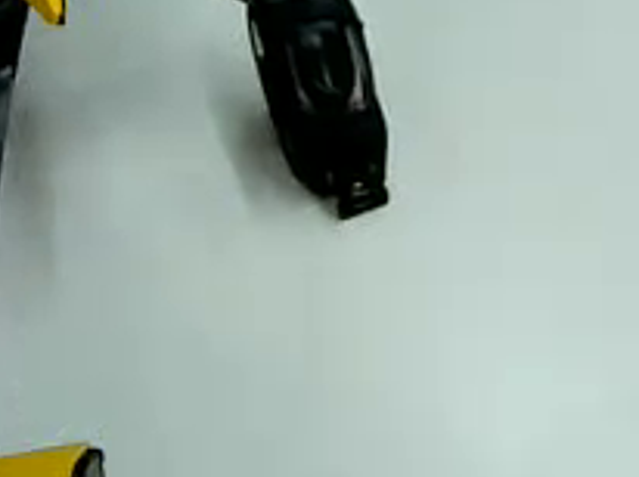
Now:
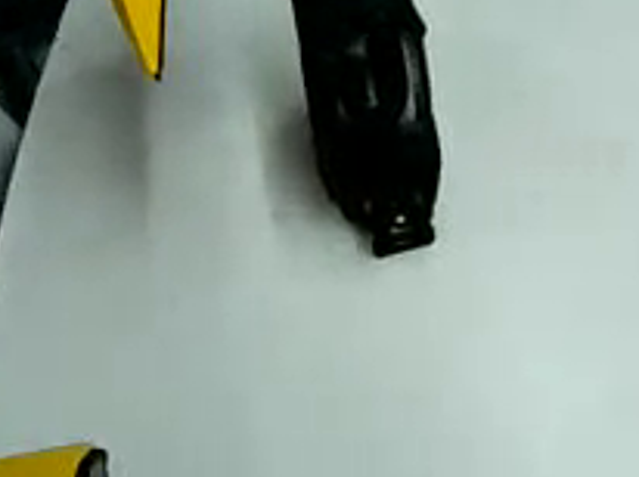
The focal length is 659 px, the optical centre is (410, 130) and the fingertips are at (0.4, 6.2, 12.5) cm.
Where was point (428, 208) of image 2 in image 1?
[381, 174]
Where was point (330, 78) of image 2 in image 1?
[290, 68]
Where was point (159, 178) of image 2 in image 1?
[138, 181]
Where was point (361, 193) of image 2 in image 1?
[322, 166]
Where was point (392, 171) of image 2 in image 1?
[347, 148]
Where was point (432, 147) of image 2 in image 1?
[380, 122]
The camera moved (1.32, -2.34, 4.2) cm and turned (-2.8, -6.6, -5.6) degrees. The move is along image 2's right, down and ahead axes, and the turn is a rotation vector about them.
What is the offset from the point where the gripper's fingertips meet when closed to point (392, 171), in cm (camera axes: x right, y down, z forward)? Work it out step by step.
Match in image 1: (347, 148)
Lens distortion: small
Corrected for the turn = (347, 148) rotated by (2.8, 6.6, 5.6) degrees = (423, 113)
Disparity in y = 113 - 171 = -58 px
Pixels from centre = 113 - 130 = -17 px
Depth = (focal length * move down - pixels from centre * move ahead) / disparity = (659 * (-2.34) - (-17) * 4.2) / (-58) = (-1542.06 - (-71.4)) / (-58) = -1470.66 / (-58) = 25.4 cm
Right of the camera = (x - centre x) * depth / focal length = (392 - 410) * 25.4 / 659 = -0.7 cm
Down from the camera = (y - centre y) * depth / focal length = (171 - 130) * 25.4 / 659 = 1.6 cm
Offset = (right, down, depth) - fingertips = (-0.7, 1.6, 25.4) - (0.4, 6.2, 12.5) = (-1.1, -4.6, 12.9) cm
Would the fingertips close on that exact spot? no
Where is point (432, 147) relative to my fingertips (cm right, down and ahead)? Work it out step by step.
Match in image 1: (380, 122)
Lens distortion: small
Corrected for the turn = (380, 122) rotated by (2.8, 6.6, 5.6) degrees = (458, 91)
Disparity in y = 91 - 147 = -56 px
Pixels from centre = 91 - 130 = -39 px
Depth = (focal length * move down - pixels from centre * move ahead) / disparity = (659 * (-2.34) - (-39) * 4.2) / (-56) = (-1542.06 - (-163.8)) / (-56) = -1378.26 / (-56) = 24.6 cm
Right of the camera = (x - centre x) * depth / focal length = (432 - 410) * 24.6 / 659 = 0.8 cm
Down from the camera = (y - centre y) * depth / focal length = (147 - 130) * 24.6 / 659 = 0.6 cm
Offset = (right, down, depth) - fingertips = (0.8, 0.6, 24.6) - (0.4, 6.2, 12.5) = (0.4, -5.6, 12.1) cm
Would the fingertips close on that exact spot? no
